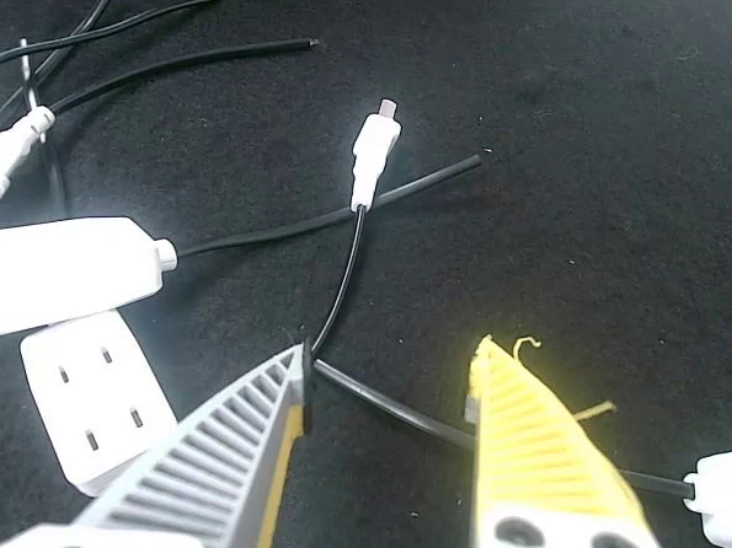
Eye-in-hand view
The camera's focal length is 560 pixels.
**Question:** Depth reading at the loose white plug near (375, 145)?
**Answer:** Looks like 22.8 centimetres.

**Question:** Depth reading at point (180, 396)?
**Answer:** Looks like 17.7 centimetres.

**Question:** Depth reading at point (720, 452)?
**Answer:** Looks like 20.0 centimetres.

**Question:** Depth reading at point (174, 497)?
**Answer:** Looks like 8.1 centimetres.

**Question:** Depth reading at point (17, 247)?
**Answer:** Looks like 15.6 centimetres.

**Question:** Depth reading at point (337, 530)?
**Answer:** Looks like 16.6 centimetres.

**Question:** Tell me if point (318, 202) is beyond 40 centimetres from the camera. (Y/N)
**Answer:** N.

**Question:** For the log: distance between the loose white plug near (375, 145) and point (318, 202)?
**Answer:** Best guess: 3.3 centimetres.

